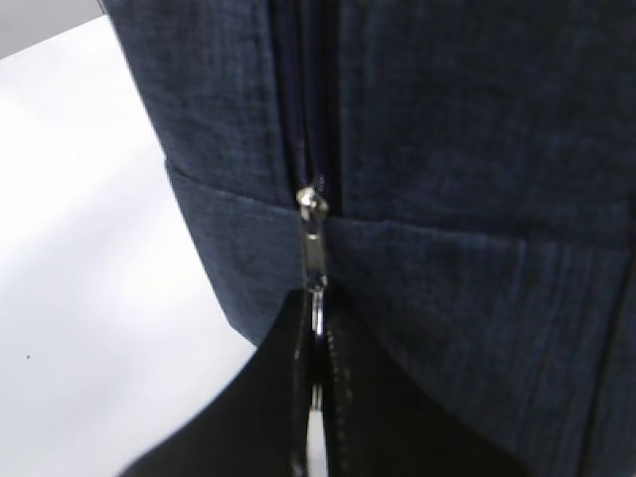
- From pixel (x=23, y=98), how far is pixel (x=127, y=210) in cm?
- ~28.6 cm
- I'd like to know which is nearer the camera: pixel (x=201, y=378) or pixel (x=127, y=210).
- pixel (x=201, y=378)
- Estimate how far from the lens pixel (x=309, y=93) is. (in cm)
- ~8.3 cm
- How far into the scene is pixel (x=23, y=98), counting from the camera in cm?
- ~47.6 cm
